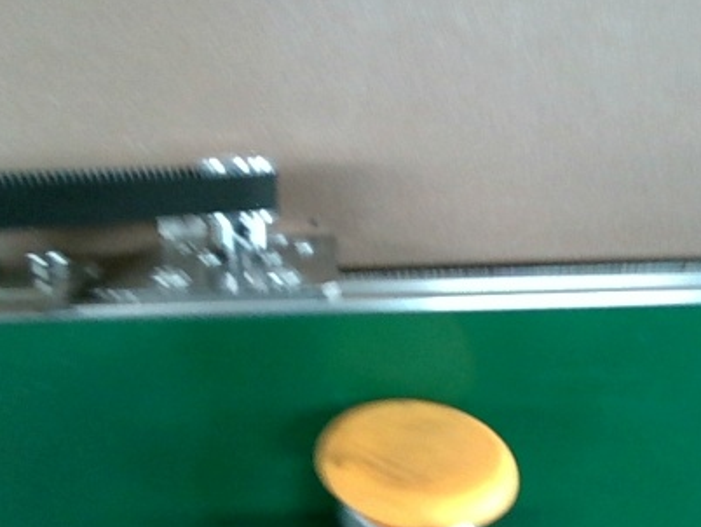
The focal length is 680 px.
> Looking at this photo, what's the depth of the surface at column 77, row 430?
Roughly 0.145 meters.
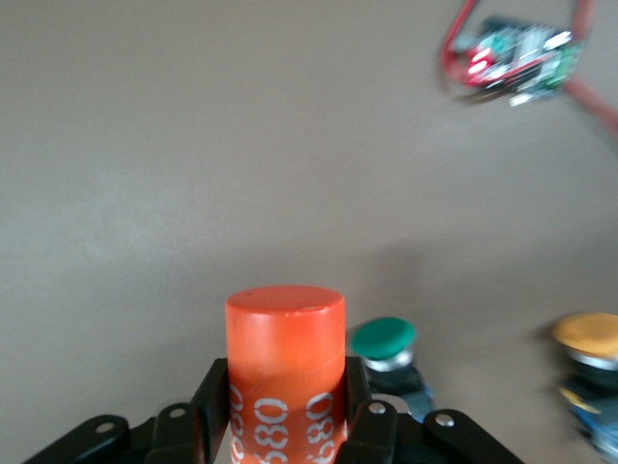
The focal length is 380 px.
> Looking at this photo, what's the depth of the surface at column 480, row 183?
Roughly 0.223 meters.
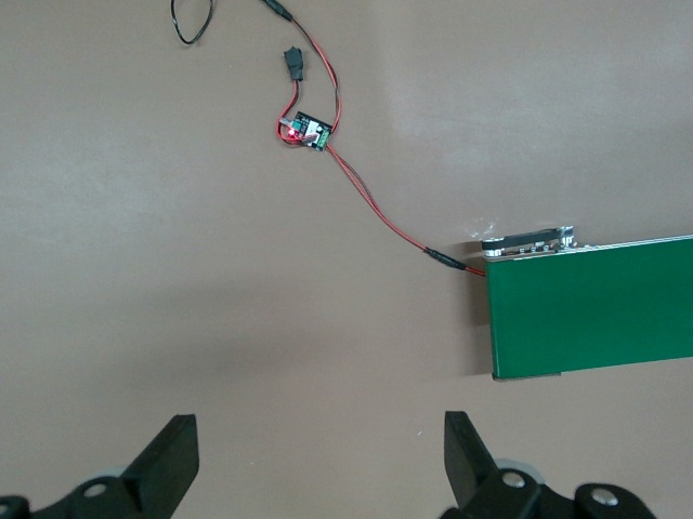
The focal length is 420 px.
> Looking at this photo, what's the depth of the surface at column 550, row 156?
Roughly 0.544 meters.
